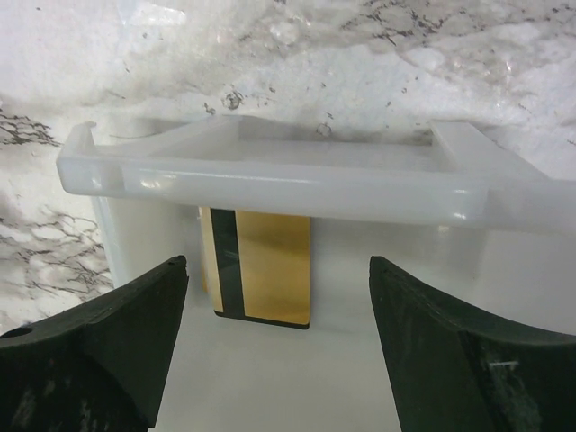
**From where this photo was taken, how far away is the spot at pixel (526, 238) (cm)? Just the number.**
14.8

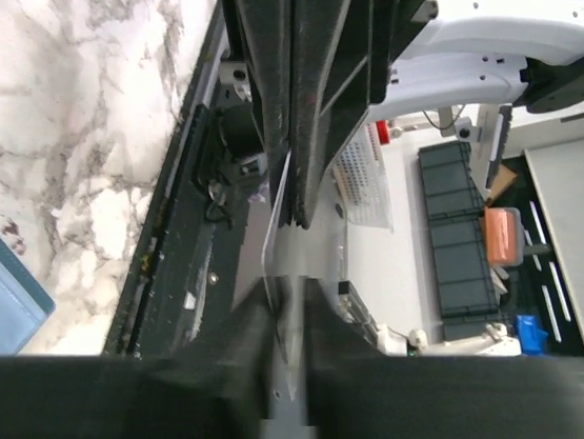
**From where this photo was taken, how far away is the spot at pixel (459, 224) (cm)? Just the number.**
252.2

